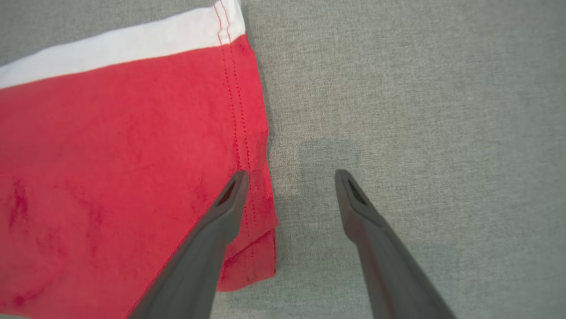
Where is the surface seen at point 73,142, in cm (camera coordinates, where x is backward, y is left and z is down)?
(-12.2, 12.1, -0.9)

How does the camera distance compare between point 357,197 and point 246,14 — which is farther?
point 246,14

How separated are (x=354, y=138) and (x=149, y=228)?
132mm

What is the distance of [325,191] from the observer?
5.20 inches

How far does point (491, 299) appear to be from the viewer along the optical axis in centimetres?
13.2

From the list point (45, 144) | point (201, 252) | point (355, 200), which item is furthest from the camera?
point (45, 144)

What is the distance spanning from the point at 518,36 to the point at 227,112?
189mm

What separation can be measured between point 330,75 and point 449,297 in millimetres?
156

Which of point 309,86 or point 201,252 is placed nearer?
point 201,252

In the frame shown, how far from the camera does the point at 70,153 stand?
12.3 cm

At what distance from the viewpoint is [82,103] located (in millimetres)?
122

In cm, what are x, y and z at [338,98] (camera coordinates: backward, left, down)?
(-13.3, -3.4, -3.7)

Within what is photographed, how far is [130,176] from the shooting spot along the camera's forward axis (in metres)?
0.126

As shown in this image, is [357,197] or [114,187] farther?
[114,187]

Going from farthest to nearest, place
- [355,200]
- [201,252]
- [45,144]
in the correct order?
[45,144]
[355,200]
[201,252]

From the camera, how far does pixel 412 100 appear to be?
0.432ft

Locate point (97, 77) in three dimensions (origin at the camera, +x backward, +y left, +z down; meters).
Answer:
(-0.123, 0.108, -0.048)

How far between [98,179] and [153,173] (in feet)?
0.108

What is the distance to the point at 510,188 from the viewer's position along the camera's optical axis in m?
0.130

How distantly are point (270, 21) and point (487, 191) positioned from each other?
0.558ft

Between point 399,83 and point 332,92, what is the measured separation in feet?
0.133

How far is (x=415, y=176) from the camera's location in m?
0.131

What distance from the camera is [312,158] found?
133 millimetres
